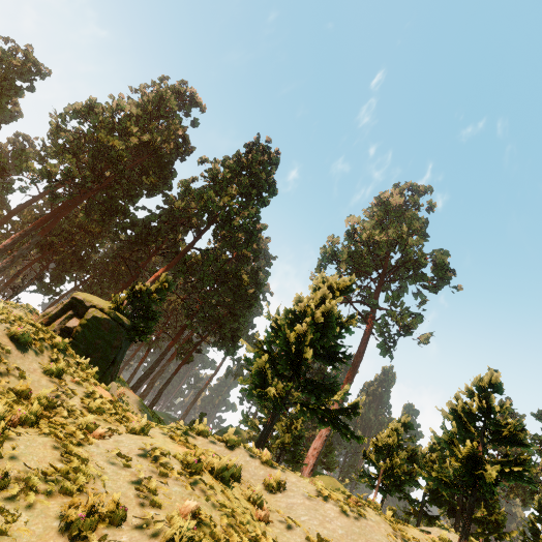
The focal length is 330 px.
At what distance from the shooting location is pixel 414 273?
4969 centimetres

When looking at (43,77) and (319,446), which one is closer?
(319,446)

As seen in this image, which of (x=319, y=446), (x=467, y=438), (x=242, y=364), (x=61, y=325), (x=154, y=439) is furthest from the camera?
(x=242, y=364)

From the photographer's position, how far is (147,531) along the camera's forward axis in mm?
5331

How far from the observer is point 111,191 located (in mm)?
39042

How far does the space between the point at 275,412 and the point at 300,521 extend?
684cm

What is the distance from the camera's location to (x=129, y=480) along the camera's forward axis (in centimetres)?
653

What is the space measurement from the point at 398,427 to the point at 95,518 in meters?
13.2

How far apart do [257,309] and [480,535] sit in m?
59.4

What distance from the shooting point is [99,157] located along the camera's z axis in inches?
1476

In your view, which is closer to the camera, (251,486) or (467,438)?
(251,486)

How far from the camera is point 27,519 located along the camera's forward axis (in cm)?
479

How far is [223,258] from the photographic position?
44.5m

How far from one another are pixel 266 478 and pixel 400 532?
12.5 ft

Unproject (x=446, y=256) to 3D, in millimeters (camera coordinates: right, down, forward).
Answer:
(26480, -2356, 48701)

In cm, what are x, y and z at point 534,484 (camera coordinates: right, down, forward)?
(803, 647, 1006)

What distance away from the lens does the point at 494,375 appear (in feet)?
41.2

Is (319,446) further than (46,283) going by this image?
No

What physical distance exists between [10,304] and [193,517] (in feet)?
55.5

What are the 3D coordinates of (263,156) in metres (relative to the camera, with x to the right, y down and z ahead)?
(-0.83, -13.68, 38.85)

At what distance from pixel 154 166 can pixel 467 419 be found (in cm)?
4039

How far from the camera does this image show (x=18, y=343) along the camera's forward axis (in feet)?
33.8

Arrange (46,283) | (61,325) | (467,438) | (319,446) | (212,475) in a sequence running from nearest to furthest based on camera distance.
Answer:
1. (212,475)
2. (467,438)
3. (61,325)
4. (319,446)
5. (46,283)
